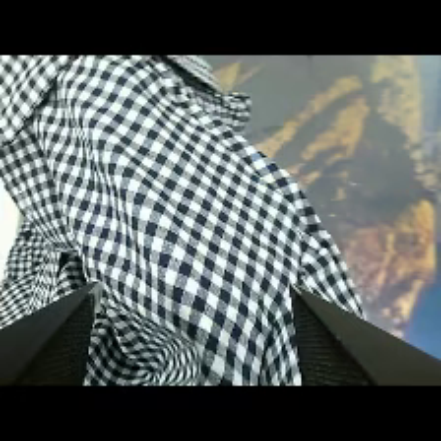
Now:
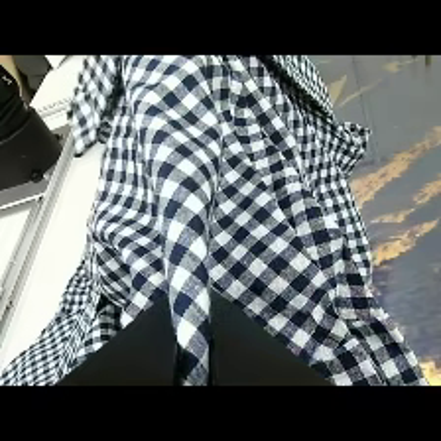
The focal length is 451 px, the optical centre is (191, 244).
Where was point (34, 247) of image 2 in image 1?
out of view
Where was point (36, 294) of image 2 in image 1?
out of view
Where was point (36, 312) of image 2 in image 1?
out of view
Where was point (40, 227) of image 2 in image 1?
out of view
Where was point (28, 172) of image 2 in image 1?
out of view
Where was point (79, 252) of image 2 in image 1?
[14, 225]
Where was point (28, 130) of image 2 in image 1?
out of view
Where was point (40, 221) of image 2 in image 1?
out of view
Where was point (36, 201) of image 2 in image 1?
out of view
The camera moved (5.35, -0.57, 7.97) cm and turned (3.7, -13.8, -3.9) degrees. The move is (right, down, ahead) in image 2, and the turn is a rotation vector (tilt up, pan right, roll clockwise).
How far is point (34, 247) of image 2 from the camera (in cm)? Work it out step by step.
Same point in image 1: out of view, so can't triangulate
Depth by eye ~ 59.2 cm
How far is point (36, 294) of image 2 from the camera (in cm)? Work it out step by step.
Same point in image 1: out of view, so can't triangulate
Depth by eye ~ 53.3 cm
